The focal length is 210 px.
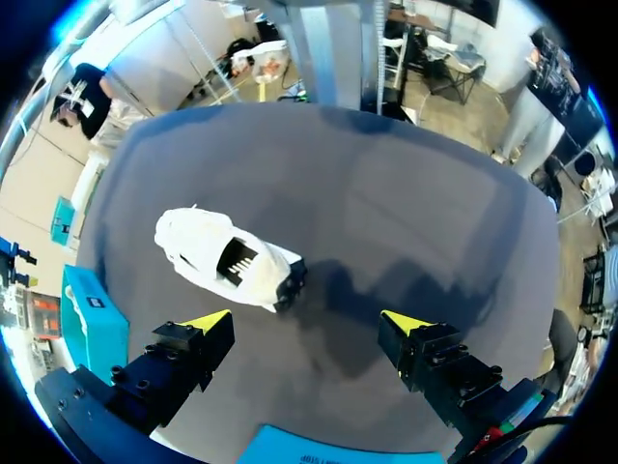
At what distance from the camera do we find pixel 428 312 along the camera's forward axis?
0.257m

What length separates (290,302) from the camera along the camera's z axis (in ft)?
0.968

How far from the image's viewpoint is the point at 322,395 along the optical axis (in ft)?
0.814

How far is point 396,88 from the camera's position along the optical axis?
1.246 meters

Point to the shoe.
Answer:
(227, 261)

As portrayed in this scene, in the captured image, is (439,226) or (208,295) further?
(208,295)

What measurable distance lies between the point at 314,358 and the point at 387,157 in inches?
14.08

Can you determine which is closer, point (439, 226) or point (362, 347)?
point (362, 347)

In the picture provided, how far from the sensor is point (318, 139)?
361 mm

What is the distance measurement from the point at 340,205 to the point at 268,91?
1779 millimetres

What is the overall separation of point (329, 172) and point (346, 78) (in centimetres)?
50.0

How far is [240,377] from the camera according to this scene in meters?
0.274

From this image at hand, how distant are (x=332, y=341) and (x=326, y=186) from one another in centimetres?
24.6

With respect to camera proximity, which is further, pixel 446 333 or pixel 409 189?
pixel 409 189

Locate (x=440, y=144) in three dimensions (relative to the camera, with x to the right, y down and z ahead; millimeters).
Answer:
(272, -187, 321)

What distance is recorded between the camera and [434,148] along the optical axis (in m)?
0.321

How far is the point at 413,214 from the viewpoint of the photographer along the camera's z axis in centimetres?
29.9

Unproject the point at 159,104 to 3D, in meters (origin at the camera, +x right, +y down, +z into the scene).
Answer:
(-1.564, -1.391, 1.392)
